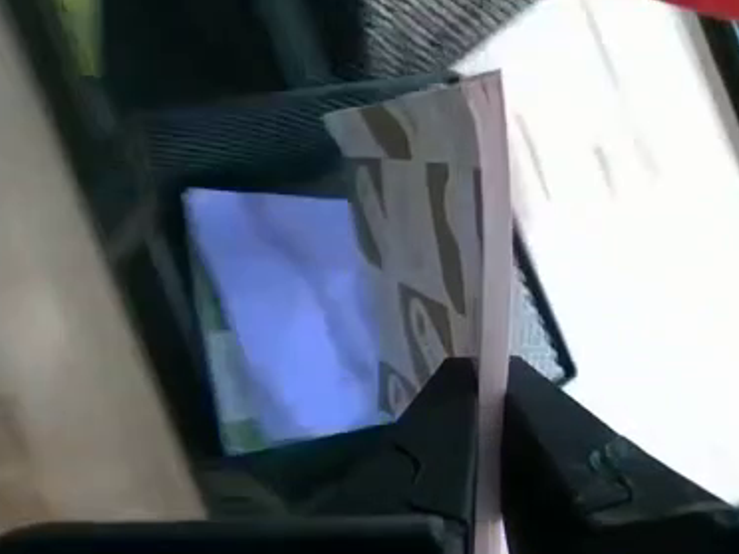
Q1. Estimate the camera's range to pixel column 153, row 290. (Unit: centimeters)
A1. 18.5 centimeters.

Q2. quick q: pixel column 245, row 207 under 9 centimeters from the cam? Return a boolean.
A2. False

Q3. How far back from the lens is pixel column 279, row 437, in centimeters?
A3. 19.5 centimeters.

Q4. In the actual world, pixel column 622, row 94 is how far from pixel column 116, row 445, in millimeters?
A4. 315 millimeters.

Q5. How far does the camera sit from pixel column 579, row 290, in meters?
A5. 0.291 meters.

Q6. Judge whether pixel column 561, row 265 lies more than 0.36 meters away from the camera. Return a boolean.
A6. False

